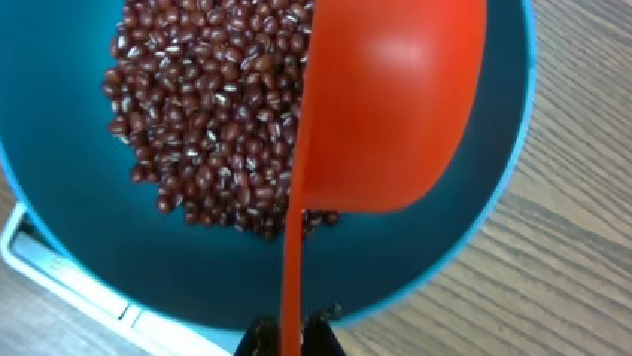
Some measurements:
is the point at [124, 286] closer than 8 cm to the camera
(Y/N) N
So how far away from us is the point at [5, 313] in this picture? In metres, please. It's 0.255 m away.
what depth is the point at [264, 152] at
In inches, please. The point at [264, 152] sits about 7.4 in away.
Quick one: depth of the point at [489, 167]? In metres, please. It's 0.151 m away.
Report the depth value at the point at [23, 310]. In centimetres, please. I'd say 25.5 cm.
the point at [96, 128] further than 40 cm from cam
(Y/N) N
